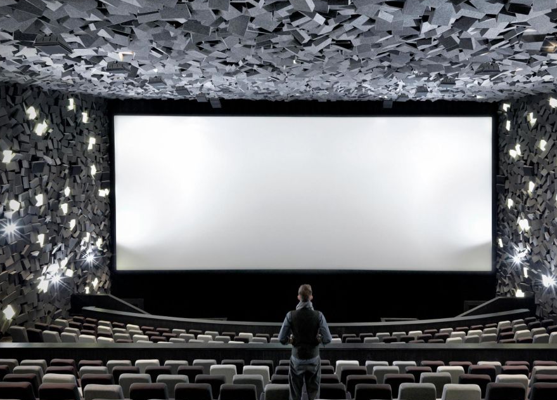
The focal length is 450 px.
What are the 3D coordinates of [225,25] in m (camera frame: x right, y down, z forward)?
(-0.71, -2.39, 6.34)

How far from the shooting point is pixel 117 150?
13.2 m

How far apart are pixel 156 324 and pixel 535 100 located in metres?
10.6

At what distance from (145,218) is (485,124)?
10.0 meters

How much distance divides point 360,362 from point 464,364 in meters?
1.46

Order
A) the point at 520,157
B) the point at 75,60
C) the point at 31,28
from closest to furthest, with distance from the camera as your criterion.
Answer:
the point at 31,28, the point at 75,60, the point at 520,157

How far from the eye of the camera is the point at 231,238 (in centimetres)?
1318

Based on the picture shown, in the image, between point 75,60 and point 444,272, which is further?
point 444,272

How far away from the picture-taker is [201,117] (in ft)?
42.7

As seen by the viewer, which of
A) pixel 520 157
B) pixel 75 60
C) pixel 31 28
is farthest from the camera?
pixel 520 157

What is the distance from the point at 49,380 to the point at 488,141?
1195 centimetres

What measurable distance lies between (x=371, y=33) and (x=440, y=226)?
7.70m

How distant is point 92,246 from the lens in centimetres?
1242

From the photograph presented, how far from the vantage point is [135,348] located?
21.1 ft

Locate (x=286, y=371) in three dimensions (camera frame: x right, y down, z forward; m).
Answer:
(0.10, 1.99, 5.21)

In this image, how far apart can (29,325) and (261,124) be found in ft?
24.5

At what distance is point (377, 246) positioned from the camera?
12.9m

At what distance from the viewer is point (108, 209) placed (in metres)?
13.2

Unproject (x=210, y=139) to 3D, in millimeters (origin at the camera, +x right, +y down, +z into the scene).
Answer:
(-1902, -1704, 13012)

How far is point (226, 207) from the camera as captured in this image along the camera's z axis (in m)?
13.1

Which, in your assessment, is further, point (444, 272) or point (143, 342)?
point (444, 272)

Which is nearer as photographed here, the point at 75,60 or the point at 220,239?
the point at 75,60

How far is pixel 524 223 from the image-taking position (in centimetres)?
1139
